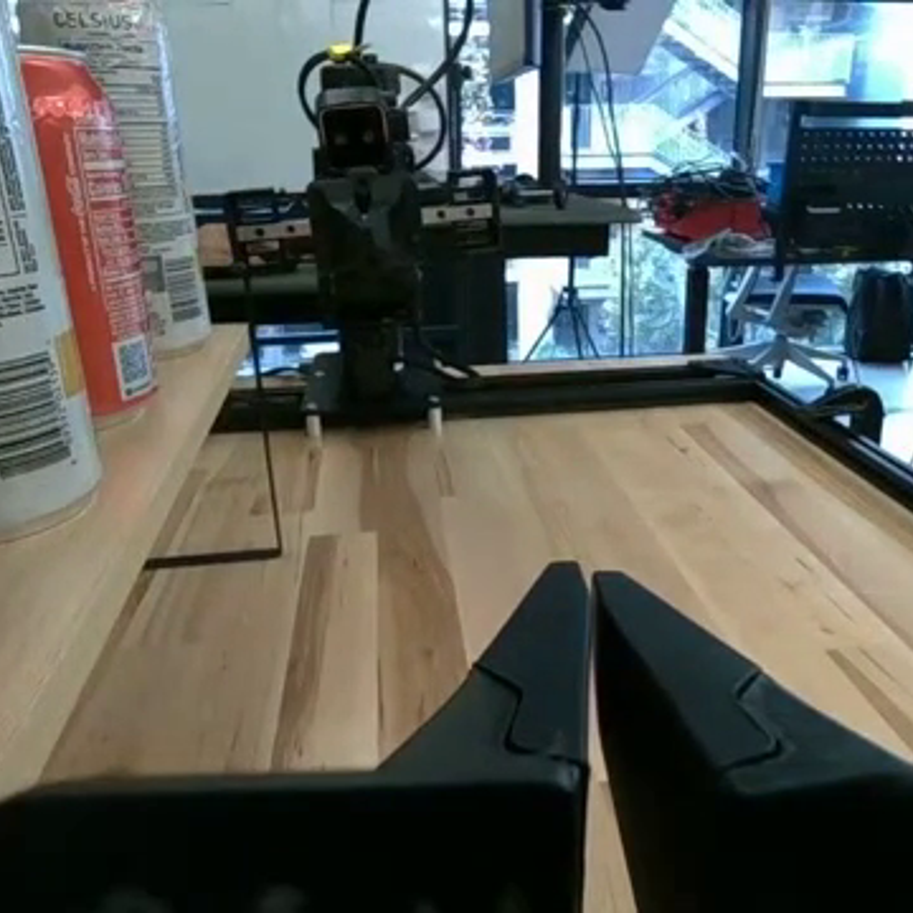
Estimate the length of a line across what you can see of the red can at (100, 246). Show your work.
Actual size ≈ 11.9 cm
Endpoints: (60, 49), (134, 411)
Size in pixels = √((134 - 60)² + (411 - 49)²) = 369 px
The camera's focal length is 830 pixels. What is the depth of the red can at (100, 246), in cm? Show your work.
Depth = focal length · actual size / size in pixels = 830 · 11.9 / 369 = 26.8 cm
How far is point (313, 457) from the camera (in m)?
0.671
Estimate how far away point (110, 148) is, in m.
0.277
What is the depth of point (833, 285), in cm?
391.7
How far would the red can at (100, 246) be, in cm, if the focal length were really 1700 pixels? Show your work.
Depth = focal length · actual size / size in pixels = 1700 · 11.9 / 369 = 54.8 cm
